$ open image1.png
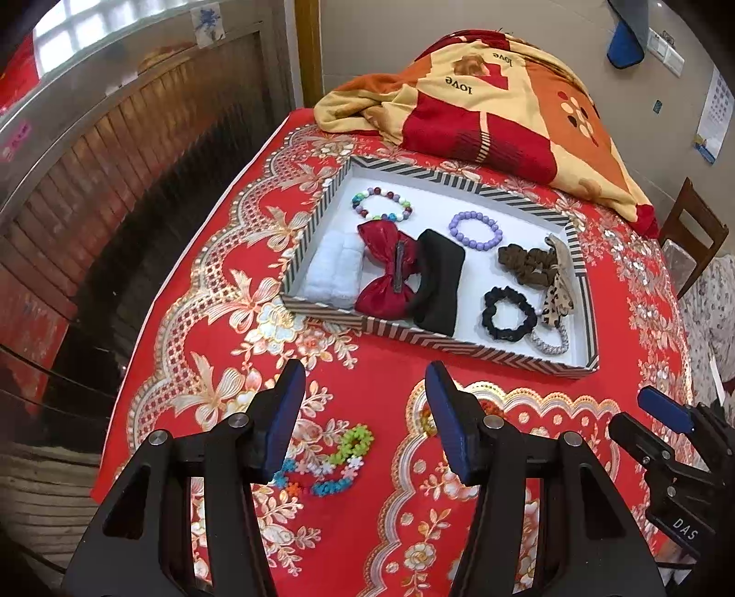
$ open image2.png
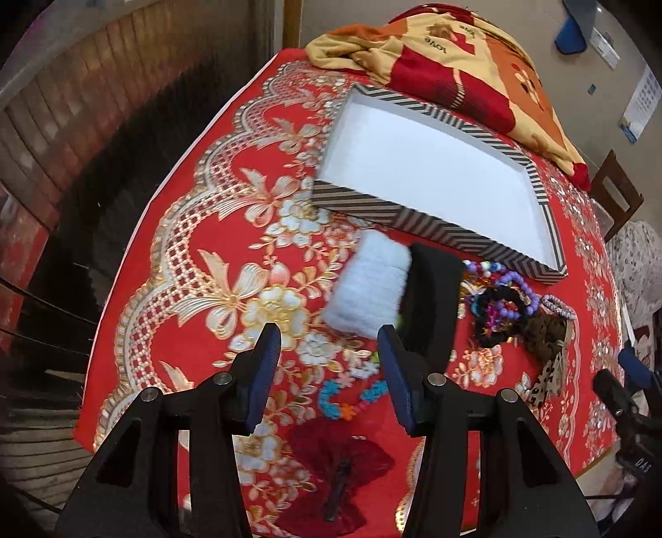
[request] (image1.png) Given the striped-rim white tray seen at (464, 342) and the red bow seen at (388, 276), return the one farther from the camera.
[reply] The red bow is farther.
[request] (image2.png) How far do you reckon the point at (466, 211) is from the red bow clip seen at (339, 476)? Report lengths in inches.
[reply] I'd say 11.7 inches.
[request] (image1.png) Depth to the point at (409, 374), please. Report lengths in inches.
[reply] It's 9.8 inches away.
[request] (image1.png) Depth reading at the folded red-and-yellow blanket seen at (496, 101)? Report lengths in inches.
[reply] 15.4 inches.
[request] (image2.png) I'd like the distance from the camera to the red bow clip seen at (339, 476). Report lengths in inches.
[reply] Looks like 5.4 inches.
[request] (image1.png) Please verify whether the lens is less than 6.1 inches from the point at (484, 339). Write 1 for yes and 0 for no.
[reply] 0
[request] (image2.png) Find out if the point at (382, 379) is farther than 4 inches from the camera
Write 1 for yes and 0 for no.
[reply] 1
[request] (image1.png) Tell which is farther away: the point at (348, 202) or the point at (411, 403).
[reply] The point at (348, 202) sits farther back.
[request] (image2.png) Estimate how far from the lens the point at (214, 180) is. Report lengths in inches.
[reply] 9.5 inches, roughly.
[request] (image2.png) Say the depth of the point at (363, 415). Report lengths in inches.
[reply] About 6.9 inches.
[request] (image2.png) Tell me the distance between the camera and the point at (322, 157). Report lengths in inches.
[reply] Depth: 8.8 inches.
